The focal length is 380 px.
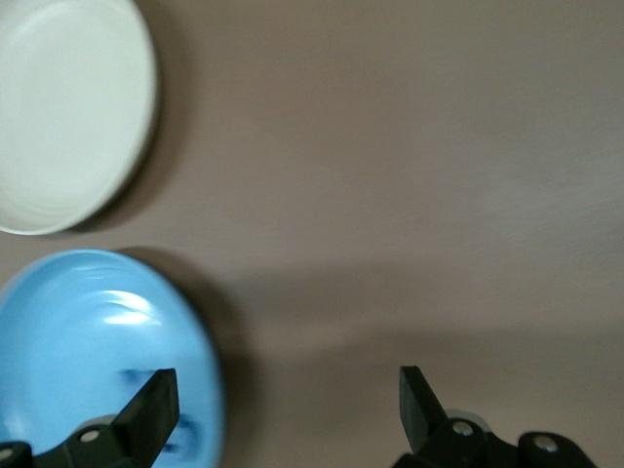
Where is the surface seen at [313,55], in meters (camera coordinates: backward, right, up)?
(-0.244, -0.001, 0.117)

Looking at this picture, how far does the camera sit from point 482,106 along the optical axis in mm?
215

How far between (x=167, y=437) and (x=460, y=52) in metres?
0.24

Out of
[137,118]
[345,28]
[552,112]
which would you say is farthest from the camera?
[137,118]

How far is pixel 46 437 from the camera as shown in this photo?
0.28 meters

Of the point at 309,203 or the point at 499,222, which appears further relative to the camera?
the point at 309,203

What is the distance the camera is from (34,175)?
30.6 centimetres

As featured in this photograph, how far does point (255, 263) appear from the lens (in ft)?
0.82

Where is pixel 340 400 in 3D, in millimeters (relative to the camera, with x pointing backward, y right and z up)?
(-232, 16, -102)

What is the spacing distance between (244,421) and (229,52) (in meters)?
0.25

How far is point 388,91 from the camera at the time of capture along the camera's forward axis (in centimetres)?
23.0

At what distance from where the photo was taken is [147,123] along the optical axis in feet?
0.87

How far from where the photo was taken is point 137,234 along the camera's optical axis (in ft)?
0.91

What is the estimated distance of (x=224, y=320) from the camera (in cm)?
25.6

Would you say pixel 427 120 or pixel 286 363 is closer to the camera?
pixel 427 120

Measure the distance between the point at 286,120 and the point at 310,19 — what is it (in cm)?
6.7

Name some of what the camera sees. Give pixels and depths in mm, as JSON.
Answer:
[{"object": "beige plate", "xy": [58, 106], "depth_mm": 302}, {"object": "blue plate", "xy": [68, 323], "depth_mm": 283}]

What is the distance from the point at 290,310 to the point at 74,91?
246mm
